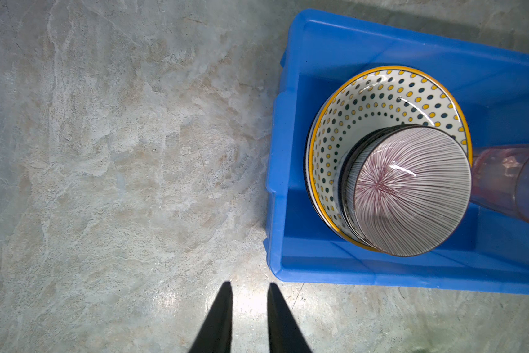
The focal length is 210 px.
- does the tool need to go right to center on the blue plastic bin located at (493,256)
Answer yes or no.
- yes
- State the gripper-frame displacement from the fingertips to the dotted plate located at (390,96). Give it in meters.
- 0.183m right, 0.049m up, 0.214m forward
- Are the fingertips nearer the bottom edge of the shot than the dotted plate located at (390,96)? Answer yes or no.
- yes
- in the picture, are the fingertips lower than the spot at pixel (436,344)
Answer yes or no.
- no
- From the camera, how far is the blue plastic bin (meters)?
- 0.302m
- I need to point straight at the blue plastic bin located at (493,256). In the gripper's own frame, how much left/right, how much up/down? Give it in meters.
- 0.357m right, 0.149m down
